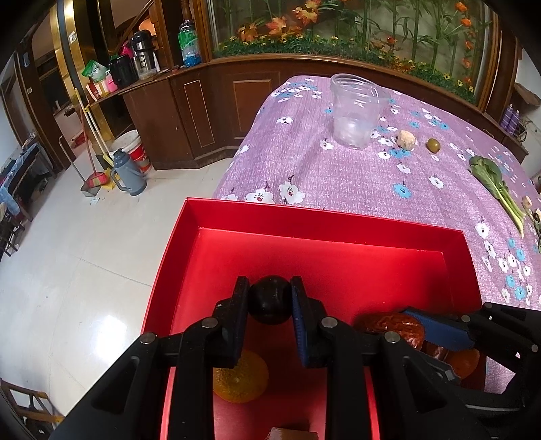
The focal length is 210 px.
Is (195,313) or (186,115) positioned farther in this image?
(186,115)

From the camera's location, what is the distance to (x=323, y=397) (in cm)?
9.3

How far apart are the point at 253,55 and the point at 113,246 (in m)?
1.431

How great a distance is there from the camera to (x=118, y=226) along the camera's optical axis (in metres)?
1.164

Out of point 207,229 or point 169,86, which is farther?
point 169,86

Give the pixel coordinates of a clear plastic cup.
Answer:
(357,110)

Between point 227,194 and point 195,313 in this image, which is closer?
point 195,313

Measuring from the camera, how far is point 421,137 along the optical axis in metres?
0.274

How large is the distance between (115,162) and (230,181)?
1.408 m

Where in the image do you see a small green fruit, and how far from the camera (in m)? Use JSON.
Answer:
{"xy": [433, 146], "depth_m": 0.242}

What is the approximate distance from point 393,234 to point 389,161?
139mm

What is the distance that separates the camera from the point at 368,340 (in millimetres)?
68

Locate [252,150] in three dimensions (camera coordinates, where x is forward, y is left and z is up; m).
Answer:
(0.240, 0.021, 0.094)

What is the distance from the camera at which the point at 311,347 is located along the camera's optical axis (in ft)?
0.223

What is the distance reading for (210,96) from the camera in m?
1.067

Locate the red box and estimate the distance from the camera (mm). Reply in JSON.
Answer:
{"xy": [325, 220], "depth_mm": 138}

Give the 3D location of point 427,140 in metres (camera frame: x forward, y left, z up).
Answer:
(0.268, -0.282, 0.156)

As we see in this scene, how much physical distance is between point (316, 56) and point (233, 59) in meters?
0.449

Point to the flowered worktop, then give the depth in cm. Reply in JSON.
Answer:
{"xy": [355, 176], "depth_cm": 21.2}

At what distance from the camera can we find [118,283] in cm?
92.8

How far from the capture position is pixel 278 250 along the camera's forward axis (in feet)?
0.492
